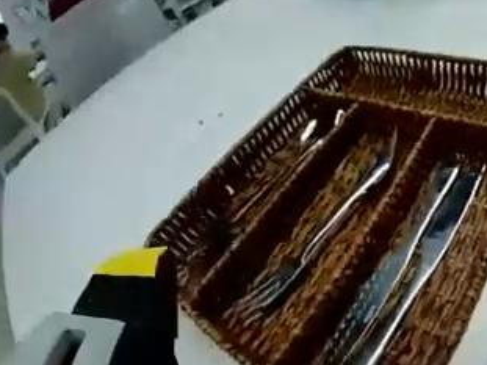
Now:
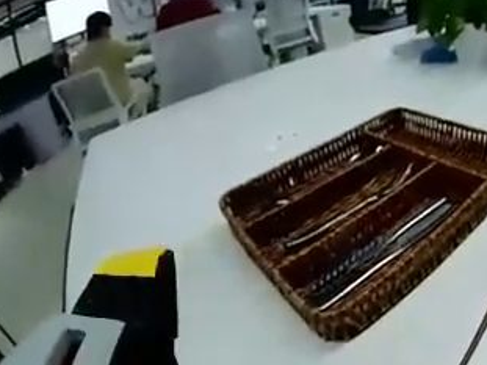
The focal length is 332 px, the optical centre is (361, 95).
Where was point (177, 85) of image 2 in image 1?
[83, 80]
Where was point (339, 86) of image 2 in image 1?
[257, 36]
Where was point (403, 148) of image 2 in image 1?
[375, 104]
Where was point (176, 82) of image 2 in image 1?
[81, 77]
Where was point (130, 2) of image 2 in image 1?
[27, 6]
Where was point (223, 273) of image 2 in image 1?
[192, 358]
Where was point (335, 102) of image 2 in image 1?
[258, 56]
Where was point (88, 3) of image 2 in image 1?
out of view
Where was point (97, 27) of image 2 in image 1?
out of view
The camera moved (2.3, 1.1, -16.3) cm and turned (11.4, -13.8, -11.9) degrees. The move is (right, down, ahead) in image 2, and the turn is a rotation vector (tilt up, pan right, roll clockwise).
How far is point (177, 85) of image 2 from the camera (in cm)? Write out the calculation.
In image 1: (83, 80)
Lens distortion: too large to triangulate
Depth ≈ 111.4 cm
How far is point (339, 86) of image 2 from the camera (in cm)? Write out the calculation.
In image 1: (257, 36)
Lens distortion: small
Corrected for the turn = (257, 36) rotated by (-11.4, 13.8, 11.9) degrees = (348, 93)
Shift in x = 348 - 339 = 9 px, too small to triangulate
Depth ≈ 91.0 cm
